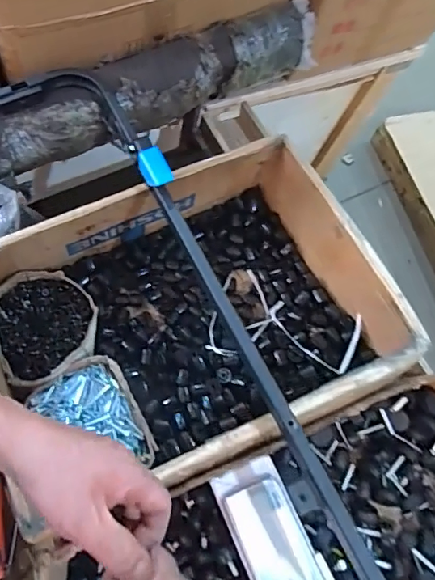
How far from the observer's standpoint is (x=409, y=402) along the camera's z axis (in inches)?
30.03

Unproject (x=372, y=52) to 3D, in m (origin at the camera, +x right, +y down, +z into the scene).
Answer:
(0.319, -0.507, 0.999)

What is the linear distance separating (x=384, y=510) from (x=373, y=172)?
1.26 meters

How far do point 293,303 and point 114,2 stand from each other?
54.0cm

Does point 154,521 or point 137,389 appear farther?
point 137,389

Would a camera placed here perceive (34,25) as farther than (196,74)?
No

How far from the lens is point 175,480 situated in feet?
1.90

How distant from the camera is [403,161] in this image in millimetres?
1703

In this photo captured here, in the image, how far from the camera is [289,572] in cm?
64.9

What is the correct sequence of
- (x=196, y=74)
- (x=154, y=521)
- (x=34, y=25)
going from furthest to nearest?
1. (x=196, y=74)
2. (x=34, y=25)
3. (x=154, y=521)

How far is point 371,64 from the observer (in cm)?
104.2

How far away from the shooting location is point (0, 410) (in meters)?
0.38

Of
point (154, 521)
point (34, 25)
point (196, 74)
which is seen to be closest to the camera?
point (154, 521)

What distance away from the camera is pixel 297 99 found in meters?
1.14

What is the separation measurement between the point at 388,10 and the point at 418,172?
868 mm

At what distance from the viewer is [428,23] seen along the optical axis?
38.58 inches

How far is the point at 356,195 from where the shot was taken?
1.77 metres

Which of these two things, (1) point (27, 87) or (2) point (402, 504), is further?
(2) point (402, 504)

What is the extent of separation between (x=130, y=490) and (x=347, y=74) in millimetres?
955

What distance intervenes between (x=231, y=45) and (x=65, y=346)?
55.7cm

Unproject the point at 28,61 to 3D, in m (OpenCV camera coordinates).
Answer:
(-0.305, -0.372, 0.664)

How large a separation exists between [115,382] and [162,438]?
0.10 meters

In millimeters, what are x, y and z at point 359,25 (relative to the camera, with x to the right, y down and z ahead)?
(269, -515, 900)
